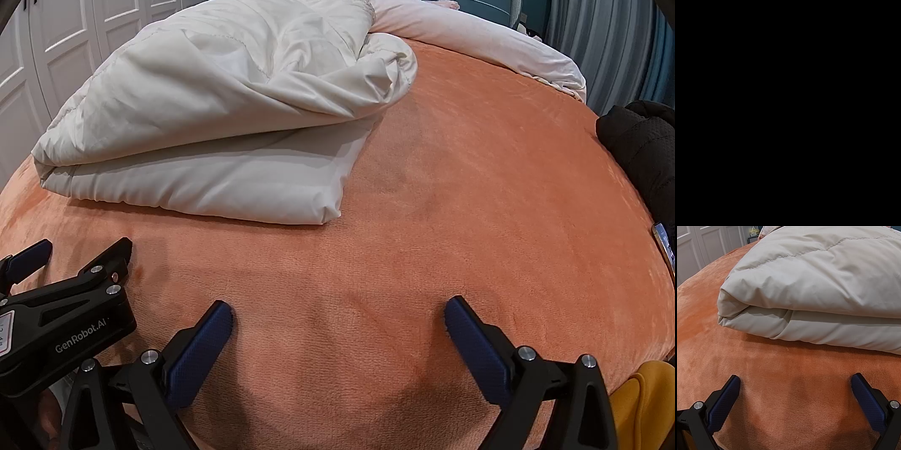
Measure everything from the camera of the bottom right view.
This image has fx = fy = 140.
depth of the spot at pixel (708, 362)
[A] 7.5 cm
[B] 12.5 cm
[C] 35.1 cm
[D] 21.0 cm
B
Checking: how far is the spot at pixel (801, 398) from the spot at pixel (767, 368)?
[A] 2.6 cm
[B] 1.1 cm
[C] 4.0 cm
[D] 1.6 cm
C
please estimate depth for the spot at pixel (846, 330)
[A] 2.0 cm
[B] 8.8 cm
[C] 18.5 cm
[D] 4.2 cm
B
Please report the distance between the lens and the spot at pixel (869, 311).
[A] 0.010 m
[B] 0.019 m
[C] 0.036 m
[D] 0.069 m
D
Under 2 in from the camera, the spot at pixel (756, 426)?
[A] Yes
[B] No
B
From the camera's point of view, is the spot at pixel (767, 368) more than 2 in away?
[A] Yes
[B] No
A
